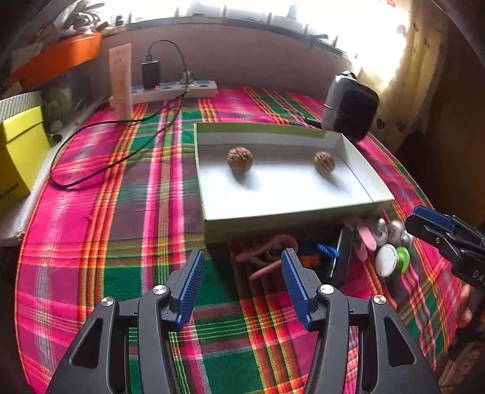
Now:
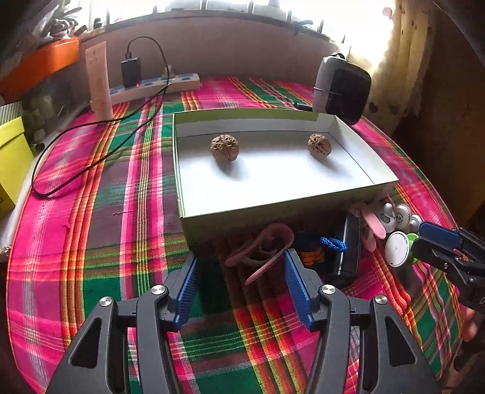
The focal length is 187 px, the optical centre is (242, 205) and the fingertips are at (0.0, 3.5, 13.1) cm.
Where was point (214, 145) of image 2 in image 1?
[231, 156]
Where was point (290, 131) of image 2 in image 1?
[299, 146]
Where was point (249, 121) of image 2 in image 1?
[263, 135]
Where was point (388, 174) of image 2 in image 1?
[385, 192]
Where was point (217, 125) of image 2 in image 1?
[234, 137]
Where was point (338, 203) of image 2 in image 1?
[337, 216]
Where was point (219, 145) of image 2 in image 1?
[235, 157]
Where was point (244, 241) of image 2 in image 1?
[254, 245]
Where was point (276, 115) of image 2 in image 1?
[287, 131]
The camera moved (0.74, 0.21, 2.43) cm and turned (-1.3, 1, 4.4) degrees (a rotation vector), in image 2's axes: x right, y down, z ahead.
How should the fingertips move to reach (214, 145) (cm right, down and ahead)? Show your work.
In image 1: (231, 156)
Lens distortion: small
Without the rotation = (231, 156) rotated by (1.3, -1, -4.4) degrees = (224, 152)
Shift in x = 224 - 214 = 10 px
Pixels from centre = 224 - 242 = -18 px
Depth = (focal length * move right - pixels from centre * move ahead) / shift = (187 * 0.74 - (-18) * 2.43) / 10 = (138.38 - (-43.74)) / 10 = 182.12 / 10 = 18.2 cm
Right of the camera ~ -2.8 cm
Down from the camera ~ -6.1 cm
From the fingertips = (right, down, depth) - fingertips = (-2.8, -6.1, 18.2) - (0.0, 3.5, 13.1) = (-2.8, -9.6, 5.1) cm
Between the fingers? no
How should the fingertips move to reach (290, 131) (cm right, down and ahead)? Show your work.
In image 1: (299, 146)
Lens distortion: small
Without the rotation = (299, 146) rotated by (1.3, -1, -4.4) degrees = (291, 138)
Shift in y = 138 - 131 = 7 px, too small to triangulate
Estimated depth ~ 24.8 cm
Right of the camera ~ 6.9 cm
Down from the camera ~ -10.7 cm
From the fingertips = (right, down, depth) - fingertips = (6.9, -10.7, 24.8) - (0.0, 3.5, 13.1) = (6.9, -14.2, 11.7) cm
Between the fingers? no
